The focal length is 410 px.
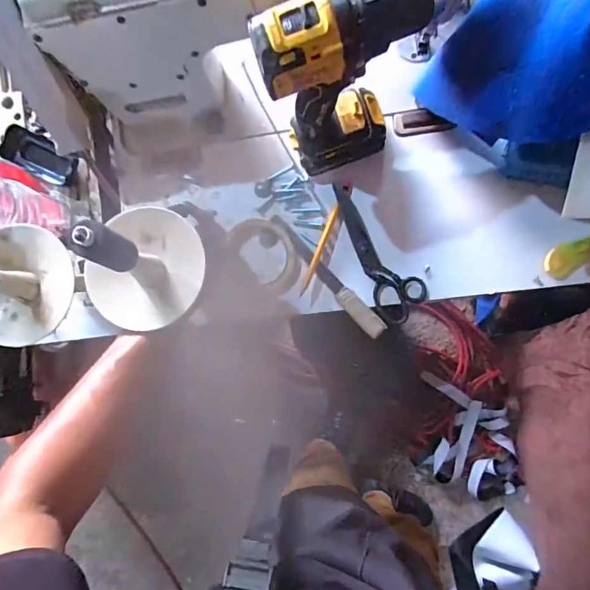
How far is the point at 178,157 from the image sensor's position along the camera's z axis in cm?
58.7

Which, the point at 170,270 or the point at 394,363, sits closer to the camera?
the point at 170,270

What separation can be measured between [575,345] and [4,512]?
0.921m

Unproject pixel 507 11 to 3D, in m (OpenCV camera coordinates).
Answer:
(0.221, -0.291, 0.457)

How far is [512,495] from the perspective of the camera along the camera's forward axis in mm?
1119

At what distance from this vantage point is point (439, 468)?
1157 millimetres

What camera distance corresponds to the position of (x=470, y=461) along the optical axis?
1145 millimetres

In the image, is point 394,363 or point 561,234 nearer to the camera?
point 561,234

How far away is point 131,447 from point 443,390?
938mm

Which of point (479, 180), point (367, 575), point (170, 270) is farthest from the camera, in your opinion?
point (479, 180)

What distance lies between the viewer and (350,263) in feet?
1.784

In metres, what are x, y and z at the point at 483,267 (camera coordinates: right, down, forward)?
(0.241, -0.033, 0.533)

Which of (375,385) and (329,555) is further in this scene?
(375,385)

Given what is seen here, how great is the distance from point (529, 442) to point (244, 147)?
3.379 ft

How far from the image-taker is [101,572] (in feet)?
3.988

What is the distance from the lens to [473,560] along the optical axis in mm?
1103

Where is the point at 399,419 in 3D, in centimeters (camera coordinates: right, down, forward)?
(31.4, 37.5, 120.6)

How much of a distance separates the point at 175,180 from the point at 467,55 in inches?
15.23

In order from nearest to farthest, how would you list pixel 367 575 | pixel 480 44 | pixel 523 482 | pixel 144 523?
pixel 367 575 < pixel 480 44 < pixel 523 482 < pixel 144 523

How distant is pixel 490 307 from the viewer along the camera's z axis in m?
1.150

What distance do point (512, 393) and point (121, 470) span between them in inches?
45.86

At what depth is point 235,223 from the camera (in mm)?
562

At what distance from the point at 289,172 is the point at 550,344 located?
2.498ft
